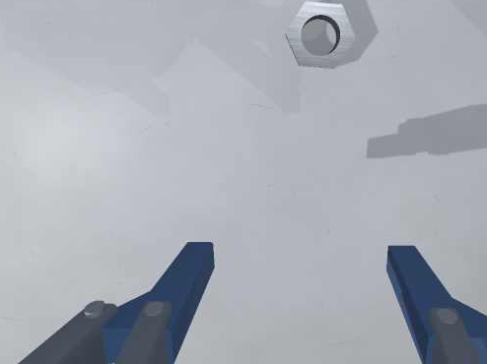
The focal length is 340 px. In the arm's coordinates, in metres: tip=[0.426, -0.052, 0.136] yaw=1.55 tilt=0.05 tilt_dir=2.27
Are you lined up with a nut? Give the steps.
Nut: at (338, 26)
Going straight down, the gripper lands at: (295, 175)
Gap right in the picture ~ 0.022 m
Gap up in the picture ~ 0.085 m
Picture right, in the arm's axes = (cos(yaw), sin(yaw)) = (cos(1.55), sin(1.55)) = (0.021, 1.000)
Picture up, in the arm's axes = (-sin(yaw), cos(yaw)) = (-1.000, 0.021)
Move = gap right * picture right + gap up * picture up = 0.022 * (0.021, 1.000) + 0.085 * (-1.000, 0.021) = (-0.085, 0.024) m
New position = tip + move = (0.426, -0.052) + (-0.085, 0.024) = (0.341, -0.028) m
Distance to move = sqrt((-0.085)**2 + 0.024**2) = 0.088 m
Lined up (within 0.02 m)? 0.088 >= 0.02, so no
